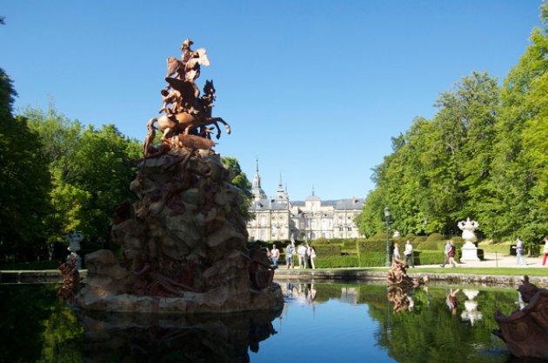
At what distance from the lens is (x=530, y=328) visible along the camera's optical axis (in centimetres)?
825

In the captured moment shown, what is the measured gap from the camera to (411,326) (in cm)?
1109

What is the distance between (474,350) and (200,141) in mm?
10313

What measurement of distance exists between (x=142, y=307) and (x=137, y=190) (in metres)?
4.07

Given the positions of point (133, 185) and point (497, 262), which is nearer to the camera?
point (133, 185)

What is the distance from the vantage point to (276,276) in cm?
2638

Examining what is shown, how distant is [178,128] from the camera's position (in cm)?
1628

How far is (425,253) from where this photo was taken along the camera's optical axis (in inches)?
1219

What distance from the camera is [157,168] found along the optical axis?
47.9 ft

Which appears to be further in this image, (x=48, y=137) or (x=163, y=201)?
(x=48, y=137)

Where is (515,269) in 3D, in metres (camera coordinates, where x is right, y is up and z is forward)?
(11.34, -4.15, 23.03)

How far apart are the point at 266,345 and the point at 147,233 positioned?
19.1 ft

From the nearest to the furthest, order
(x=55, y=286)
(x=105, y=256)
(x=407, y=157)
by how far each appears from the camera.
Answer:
1. (x=105, y=256)
2. (x=55, y=286)
3. (x=407, y=157)

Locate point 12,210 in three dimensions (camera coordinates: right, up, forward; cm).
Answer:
(-1409, -157, 2644)

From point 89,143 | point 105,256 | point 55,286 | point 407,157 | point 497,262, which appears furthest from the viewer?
point 407,157

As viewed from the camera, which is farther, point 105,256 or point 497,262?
point 497,262

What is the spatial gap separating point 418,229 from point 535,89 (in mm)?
24243

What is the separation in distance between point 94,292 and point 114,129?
36.3 meters

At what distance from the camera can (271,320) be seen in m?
12.6

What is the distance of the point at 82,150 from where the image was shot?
40156mm

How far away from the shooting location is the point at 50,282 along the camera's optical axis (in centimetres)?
2533

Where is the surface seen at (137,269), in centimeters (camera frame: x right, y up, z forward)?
(-388, -250, 1391)

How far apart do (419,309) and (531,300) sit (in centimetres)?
545
